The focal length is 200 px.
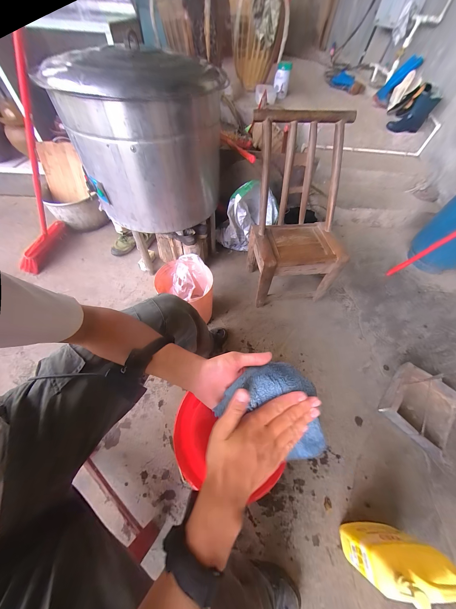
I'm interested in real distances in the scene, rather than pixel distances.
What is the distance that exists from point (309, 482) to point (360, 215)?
1.582m

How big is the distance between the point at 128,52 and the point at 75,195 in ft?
2.935

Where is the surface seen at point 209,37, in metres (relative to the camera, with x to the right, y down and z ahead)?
(-0.114, -1.651, 1.259)

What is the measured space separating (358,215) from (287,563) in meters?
1.778

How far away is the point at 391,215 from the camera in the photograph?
141.8 centimetres

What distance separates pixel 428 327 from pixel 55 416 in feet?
4.976

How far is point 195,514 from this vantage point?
9.32 inches

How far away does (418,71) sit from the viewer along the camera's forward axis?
5.171ft

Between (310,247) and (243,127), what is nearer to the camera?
(310,247)

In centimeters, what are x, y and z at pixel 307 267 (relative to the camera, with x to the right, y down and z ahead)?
(35.1, -16.3, 89.7)

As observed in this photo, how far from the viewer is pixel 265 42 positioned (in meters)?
1.537

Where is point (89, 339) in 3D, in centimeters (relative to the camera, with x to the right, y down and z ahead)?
(-24.0, 6.1, 35.3)

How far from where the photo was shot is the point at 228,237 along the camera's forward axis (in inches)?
46.96

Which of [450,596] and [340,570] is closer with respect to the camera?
[450,596]

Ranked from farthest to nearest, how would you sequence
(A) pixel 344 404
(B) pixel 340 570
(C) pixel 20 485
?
(A) pixel 344 404 → (B) pixel 340 570 → (C) pixel 20 485

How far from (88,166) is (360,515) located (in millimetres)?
1487

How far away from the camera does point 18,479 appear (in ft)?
1.021

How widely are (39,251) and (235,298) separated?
111.7 cm

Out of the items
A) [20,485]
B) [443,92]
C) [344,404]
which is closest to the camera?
[20,485]

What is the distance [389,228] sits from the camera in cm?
147.1

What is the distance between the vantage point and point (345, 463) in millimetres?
728

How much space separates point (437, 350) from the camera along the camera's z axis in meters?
0.978

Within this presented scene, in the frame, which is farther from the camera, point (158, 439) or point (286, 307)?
point (286, 307)
